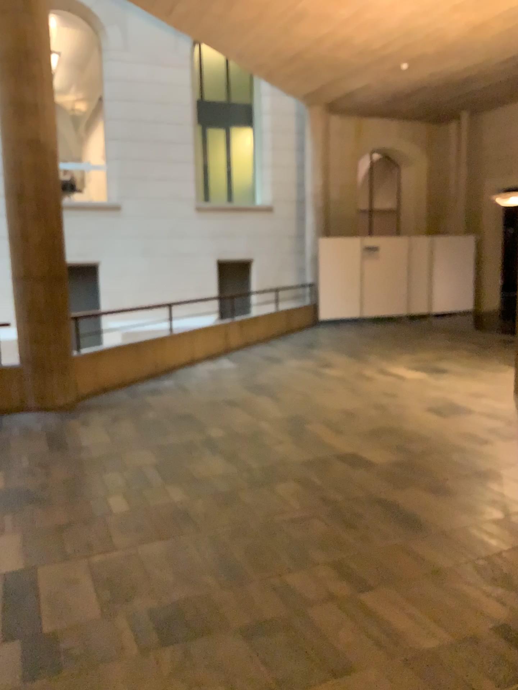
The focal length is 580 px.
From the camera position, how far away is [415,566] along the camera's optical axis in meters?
2.88

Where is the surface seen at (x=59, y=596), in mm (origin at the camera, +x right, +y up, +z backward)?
(-935, -1178, -2719)

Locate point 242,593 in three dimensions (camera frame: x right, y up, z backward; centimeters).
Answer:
(-8, -116, -270)

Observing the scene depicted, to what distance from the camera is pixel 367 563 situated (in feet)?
9.60

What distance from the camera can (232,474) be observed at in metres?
4.16

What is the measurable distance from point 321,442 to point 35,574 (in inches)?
97.9

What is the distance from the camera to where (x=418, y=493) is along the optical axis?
12.3 feet

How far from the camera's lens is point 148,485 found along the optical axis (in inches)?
157

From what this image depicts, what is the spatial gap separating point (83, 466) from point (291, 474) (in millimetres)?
1556

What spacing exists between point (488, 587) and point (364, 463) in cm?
165

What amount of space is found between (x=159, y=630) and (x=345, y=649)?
2.53 feet

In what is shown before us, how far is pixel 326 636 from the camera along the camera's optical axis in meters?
2.38

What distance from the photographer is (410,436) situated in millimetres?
4824

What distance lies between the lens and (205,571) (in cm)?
290

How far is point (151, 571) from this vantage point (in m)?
2.91

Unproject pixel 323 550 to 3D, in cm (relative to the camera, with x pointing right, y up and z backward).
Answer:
(34, -109, -308)
